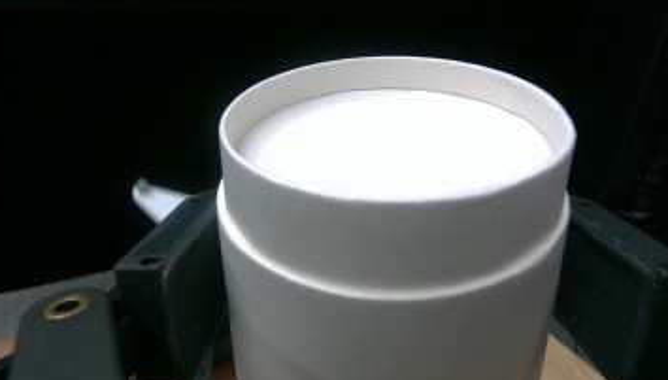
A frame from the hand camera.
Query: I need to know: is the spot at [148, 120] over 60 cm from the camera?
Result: yes
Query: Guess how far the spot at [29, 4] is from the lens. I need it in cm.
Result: roughly 85.1 cm
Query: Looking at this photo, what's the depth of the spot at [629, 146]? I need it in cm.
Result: roughly 125.0 cm
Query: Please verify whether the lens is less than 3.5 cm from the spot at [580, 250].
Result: no
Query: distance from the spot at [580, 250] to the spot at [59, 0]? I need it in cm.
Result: roughly 108.8 cm
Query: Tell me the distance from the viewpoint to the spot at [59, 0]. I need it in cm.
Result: roughly 87.0 cm
